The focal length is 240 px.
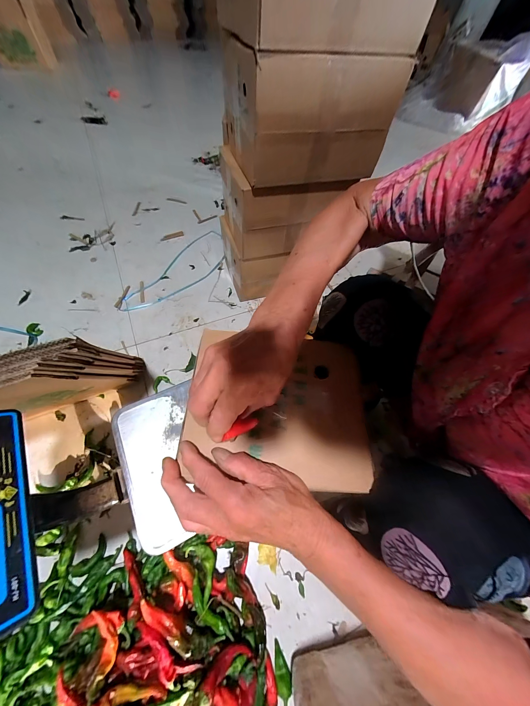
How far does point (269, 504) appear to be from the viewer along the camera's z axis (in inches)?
8.37

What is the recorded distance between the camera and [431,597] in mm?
205

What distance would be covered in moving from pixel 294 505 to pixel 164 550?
397mm

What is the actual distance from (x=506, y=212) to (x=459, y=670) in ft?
1.096

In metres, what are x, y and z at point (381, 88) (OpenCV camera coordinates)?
(0.229, -0.523, 0.481)

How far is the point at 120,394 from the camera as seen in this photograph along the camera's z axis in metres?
0.674

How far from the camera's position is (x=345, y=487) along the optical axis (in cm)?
25.6

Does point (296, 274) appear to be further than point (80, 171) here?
No

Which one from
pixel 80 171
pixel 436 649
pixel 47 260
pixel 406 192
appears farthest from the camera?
pixel 80 171

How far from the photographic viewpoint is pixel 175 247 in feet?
3.344

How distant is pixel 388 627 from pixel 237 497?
0.502 feet

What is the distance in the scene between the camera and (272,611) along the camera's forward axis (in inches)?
19.19

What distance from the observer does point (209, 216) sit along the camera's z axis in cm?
115.9

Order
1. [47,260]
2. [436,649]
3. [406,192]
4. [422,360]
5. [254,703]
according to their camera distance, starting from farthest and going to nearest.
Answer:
[47,260] > [254,703] > [422,360] > [406,192] > [436,649]

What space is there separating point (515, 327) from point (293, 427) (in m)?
0.225

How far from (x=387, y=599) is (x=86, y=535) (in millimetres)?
614

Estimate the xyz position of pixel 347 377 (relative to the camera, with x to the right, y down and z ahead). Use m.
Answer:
(0.106, 0.032, 0.313)

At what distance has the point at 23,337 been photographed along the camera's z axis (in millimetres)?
742

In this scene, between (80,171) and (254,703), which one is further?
(80,171)

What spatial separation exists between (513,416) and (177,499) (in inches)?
11.23

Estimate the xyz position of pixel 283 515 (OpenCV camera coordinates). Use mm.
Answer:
(16, 141, 213)

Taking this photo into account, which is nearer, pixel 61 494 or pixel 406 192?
pixel 406 192

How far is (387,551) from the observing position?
21.6cm
